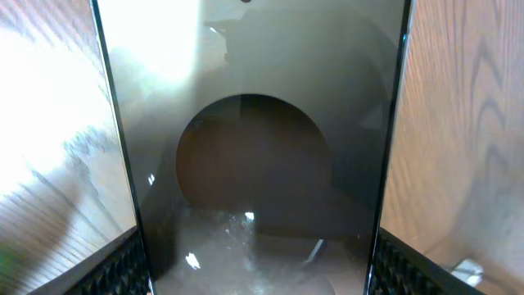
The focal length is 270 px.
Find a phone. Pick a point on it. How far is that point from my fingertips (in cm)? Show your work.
Where the fingertips would meet: pixel (261, 242), depth ≈ 9.5 cm
Phone: pixel (255, 81), depth ≈ 7.1 cm
Ahead = object depth − fingertip depth = 7.1 − 9.5 = -2.4 cm
Right of the fingertips ≈ -0.1 cm
Down from the fingertips ≈ -5.1 cm
Straight-line distance = √(ahead² + right² + down²) = √((-2.4)² + (-0.1)² + (-5.1)²) = 5.6 cm
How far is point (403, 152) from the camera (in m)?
0.38
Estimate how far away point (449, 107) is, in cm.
39.1
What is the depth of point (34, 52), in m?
0.19
